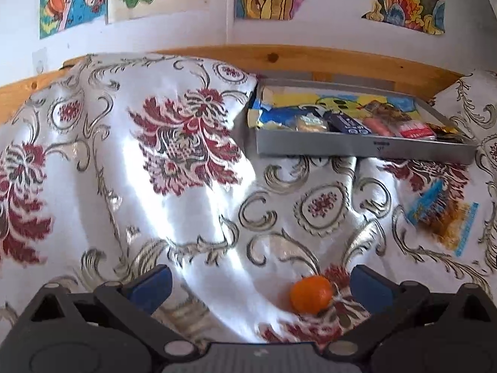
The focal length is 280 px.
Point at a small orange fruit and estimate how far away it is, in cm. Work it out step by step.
Position in the image: (310, 295)
Opposite edges: (290, 301), (332, 290)
Apparent size = √((332 - 290)² + (301 - 290)²) = 43 px
Physical size ≈ 3.7 cm
Depth = focal length × physical size / apparent size = 280 × 3.7 / 43 = 24.1 cm
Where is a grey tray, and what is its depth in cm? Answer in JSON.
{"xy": [272, 142], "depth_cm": 35.7}
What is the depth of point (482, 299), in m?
0.07
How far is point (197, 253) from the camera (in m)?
0.25
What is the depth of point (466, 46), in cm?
52.2
